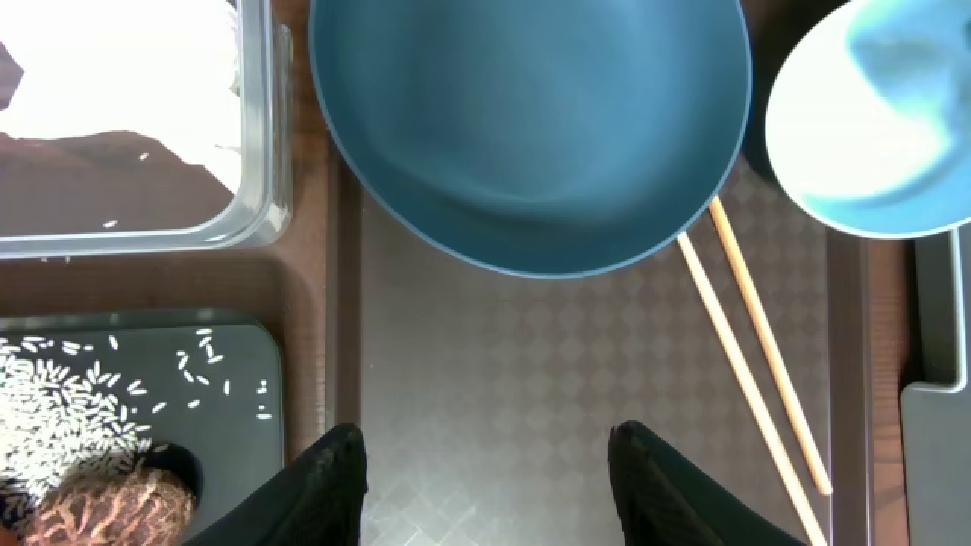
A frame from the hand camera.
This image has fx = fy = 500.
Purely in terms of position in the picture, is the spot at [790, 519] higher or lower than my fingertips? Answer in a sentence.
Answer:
The spot at [790, 519] is lower in the picture.
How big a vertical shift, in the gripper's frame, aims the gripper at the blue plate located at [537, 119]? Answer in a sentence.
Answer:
On the wrist cam picture, the blue plate located at [537, 119] is away from where the fingers aim, vertically, by 3.0 centimetres up.
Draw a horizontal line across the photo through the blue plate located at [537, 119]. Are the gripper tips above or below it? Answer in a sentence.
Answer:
In the photo, the gripper tips are below the blue plate located at [537, 119].
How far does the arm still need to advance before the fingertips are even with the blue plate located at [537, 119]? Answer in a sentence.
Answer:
The fingertips would draw level with the blue plate located at [537, 119] after a forward move of 20.2 centimetres.
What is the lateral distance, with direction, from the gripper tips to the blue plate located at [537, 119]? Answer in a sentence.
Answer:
The off-center distance of the blue plate located at [537, 119] from the gripper centerline is 2.6 centimetres right.
